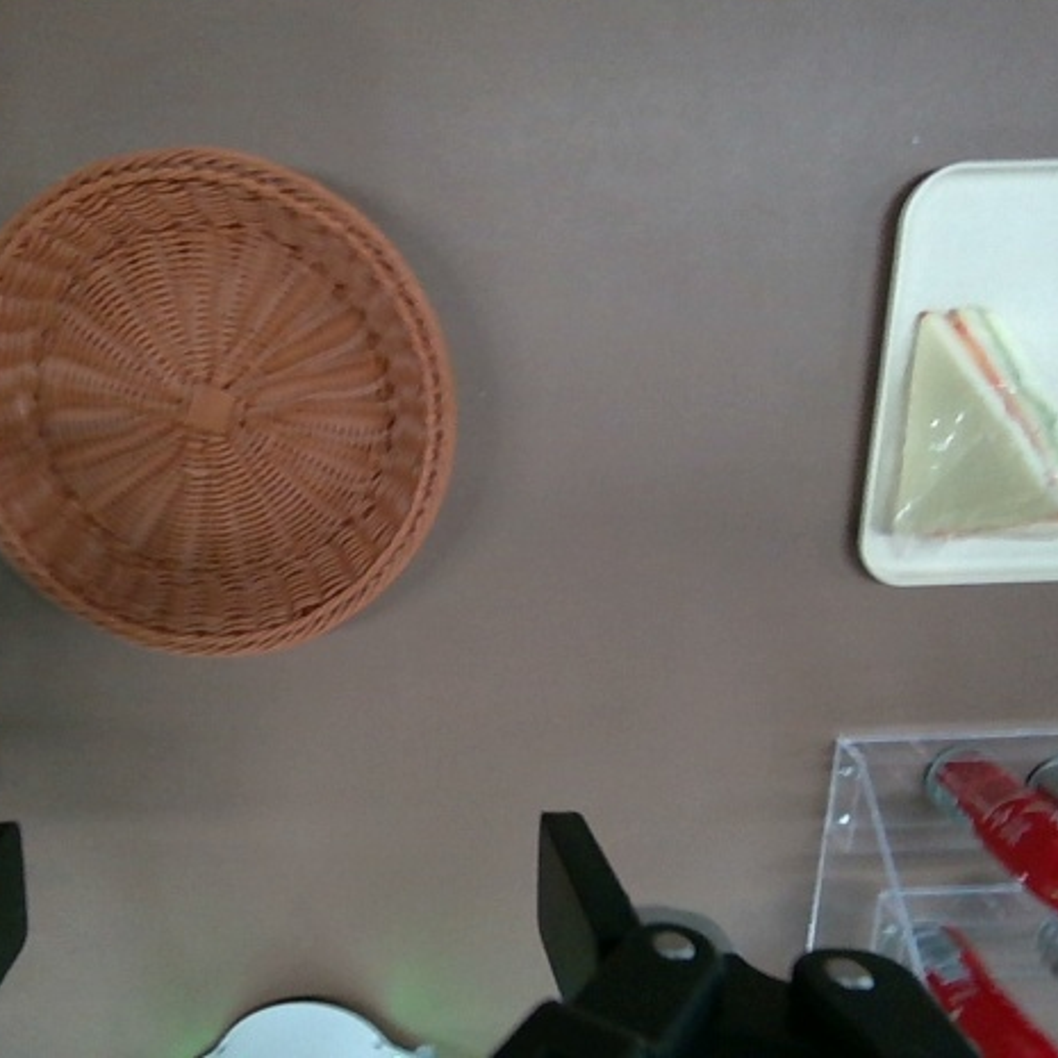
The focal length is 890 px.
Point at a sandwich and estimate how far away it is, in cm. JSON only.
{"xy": [990, 431], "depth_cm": 56.2}
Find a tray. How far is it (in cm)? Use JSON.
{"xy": [1018, 240], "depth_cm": 53.5}
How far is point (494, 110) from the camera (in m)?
0.510
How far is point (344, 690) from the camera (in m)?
0.621
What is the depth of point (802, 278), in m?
0.541
